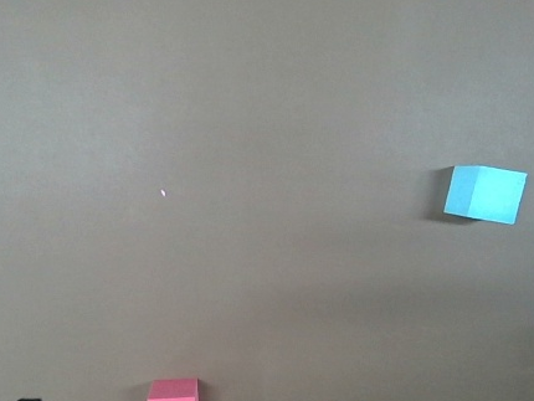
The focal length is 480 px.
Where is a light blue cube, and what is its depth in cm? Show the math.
Position in the image: (483, 191)
Endpoints: (481, 218), (490, 167)
Size in pixels = √((490 − 481)² + (218 − 167)²) = 52 px
Physical size ≈ 6.0 cm
Depth = focal length × physical size / size in pixels = 480 × 6.0 / 52 = 55.4 cm
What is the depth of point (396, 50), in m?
0.595
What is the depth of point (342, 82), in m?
0.600
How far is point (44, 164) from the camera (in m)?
0.612
